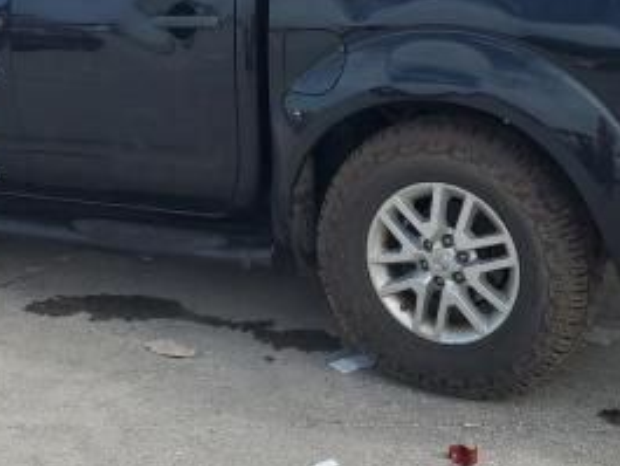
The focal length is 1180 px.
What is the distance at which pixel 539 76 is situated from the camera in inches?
131

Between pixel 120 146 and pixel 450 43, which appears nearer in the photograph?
pixel 450 43

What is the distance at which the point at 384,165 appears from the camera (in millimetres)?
3628

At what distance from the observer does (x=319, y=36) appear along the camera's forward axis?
3.67 meters

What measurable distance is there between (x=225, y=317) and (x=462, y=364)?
45.2 inches

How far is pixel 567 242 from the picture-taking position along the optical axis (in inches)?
136

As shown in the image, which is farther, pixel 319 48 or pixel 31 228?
pixel 31 228

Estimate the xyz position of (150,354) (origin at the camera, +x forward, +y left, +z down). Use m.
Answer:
(4.16, 0.55, 0.42)

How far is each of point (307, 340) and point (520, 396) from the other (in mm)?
866

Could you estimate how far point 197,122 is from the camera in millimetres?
3990

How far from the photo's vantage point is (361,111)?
3.66 m

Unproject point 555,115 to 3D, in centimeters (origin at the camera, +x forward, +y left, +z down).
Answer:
(331, -69, -33)

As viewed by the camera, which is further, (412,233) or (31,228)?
(31,228)

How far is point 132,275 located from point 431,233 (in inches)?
69.6

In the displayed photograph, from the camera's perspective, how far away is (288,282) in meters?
4.91

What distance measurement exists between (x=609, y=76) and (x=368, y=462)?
4.15 ft

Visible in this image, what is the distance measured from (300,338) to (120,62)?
1.17 m

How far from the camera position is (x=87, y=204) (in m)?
4.39

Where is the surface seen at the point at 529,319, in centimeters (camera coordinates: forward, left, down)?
(352, -65, 25)

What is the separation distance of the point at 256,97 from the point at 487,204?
87 cm

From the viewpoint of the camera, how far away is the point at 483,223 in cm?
363
